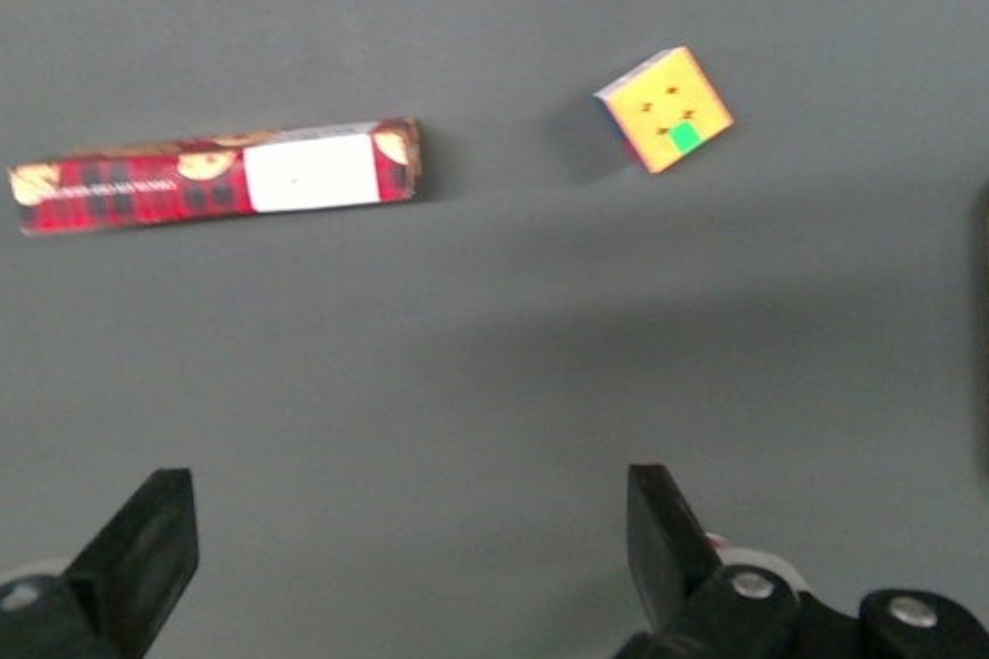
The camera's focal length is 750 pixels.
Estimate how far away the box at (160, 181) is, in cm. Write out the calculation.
Actual size ~ 22.4 cm
Edge pixels: (13, 196), (418, 157)
Apparent size = sqrt((418 - 13)**2 + (196 - 157)**2) = 407 px
Depth = focal length * actual size / apparent size = 750 * 22.4 / 407 = 41.3 cm
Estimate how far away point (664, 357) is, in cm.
53.1
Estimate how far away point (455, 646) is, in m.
0.584
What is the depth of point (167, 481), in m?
0.141
